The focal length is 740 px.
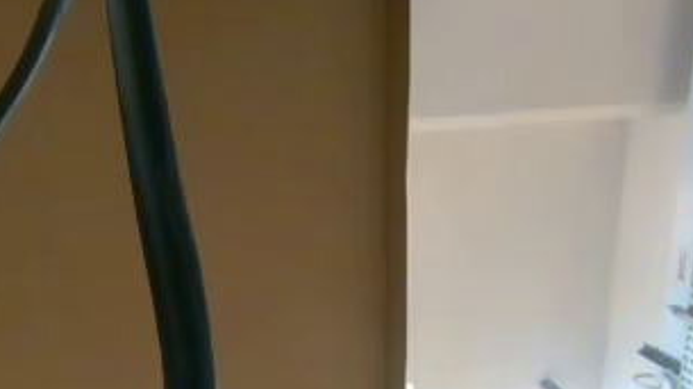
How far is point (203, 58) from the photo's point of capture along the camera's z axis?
84.8 centimetres

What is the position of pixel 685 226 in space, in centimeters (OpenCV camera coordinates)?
(88.6, 9.2, 216.3)

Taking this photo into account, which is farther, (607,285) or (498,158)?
(607,285)

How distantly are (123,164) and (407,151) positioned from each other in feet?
1.112

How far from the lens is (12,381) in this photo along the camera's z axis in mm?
847

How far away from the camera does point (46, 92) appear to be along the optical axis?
80.8 cm

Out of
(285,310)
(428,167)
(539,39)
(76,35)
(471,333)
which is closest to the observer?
(76,35)

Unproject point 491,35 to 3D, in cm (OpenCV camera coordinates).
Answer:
(36.3, -40.9, 206.3)

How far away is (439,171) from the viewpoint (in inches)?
99.71

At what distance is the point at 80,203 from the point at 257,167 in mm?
215

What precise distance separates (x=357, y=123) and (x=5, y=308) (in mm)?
480

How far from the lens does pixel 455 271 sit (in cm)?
263.5

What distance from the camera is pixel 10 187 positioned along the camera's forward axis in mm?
811

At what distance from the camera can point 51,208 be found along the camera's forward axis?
0.828 meters

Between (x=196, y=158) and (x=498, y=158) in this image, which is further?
(x=498, y=158)

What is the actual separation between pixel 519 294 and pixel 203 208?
2019 millimetres

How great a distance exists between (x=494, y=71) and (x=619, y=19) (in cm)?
35.3

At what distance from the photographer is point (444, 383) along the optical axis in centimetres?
271.6

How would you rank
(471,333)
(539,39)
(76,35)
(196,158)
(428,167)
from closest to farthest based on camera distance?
(76,35) < (196,158) < (539,39) < (428,167) < (471,333)

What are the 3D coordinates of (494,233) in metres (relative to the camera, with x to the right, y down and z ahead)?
(0.485, 0.136, 2.636)

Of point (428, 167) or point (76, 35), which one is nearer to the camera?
point (76, 35)

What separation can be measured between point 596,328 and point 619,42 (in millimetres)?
1114

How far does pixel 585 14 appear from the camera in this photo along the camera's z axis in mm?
2119
